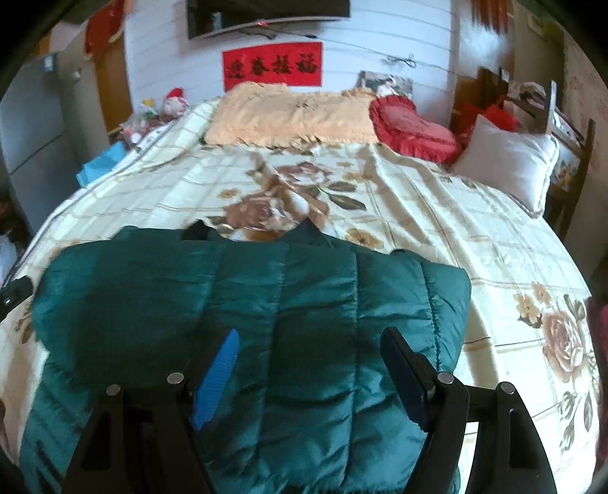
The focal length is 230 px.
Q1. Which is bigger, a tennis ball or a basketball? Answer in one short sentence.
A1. A basketball is bigger than a tennis ball.

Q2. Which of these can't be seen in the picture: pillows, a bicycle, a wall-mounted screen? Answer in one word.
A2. Bicycle

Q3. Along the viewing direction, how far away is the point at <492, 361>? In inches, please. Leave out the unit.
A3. 6.5

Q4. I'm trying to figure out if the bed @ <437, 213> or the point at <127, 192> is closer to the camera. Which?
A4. bed @ <437, 213>

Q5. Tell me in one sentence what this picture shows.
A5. A dark green quilted garment or cover lies on a bed with a floral sheet, with several pillows and a red banner with Chinese characters behind it.

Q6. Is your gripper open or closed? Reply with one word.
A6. Open

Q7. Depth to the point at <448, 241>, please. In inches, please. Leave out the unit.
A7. 11.6

